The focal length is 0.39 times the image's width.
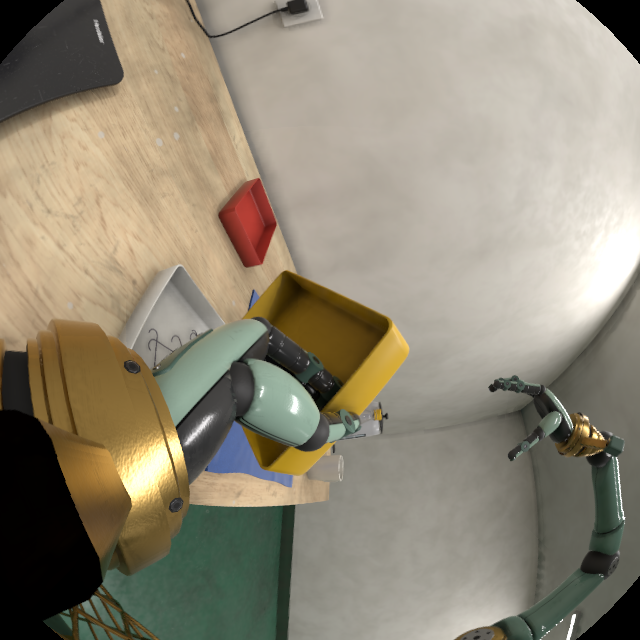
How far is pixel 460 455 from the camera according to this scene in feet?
6.711

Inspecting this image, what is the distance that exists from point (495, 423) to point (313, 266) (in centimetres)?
275.7

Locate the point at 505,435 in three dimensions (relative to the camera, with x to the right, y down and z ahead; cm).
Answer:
(206.6, 128.6, 199.2)

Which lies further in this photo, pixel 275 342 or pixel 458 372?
pixel 458 372

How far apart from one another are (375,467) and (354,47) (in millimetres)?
2919

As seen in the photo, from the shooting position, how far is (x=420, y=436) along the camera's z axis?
7.597 ft

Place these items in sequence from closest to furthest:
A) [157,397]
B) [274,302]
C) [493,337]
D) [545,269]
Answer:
[157,397] < [274,302] < [545,269] < [493,337]

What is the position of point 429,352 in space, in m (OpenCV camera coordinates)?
(0.541, 0.161, 1.132)

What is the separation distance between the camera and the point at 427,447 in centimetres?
221.6

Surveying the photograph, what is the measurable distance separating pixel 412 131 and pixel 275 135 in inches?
12.62

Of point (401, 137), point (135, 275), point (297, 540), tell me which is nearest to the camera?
point (135, 275)

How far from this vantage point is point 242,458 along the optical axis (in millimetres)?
327

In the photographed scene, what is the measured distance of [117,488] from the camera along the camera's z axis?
0.74 inches

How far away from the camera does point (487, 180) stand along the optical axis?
486 millimetres

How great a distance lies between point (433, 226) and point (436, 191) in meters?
0.111

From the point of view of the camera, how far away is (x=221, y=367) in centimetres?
7.0

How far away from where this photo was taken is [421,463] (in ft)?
6.971

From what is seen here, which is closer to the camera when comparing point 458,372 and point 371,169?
point 371,169

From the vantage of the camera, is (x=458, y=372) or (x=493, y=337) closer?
(x=493, y=337)

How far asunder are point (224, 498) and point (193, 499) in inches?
2.65

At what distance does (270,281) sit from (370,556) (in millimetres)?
2701

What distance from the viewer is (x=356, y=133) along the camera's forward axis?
45.0 centimetres

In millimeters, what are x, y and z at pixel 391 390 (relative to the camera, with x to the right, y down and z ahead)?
(456, 450, 1487)
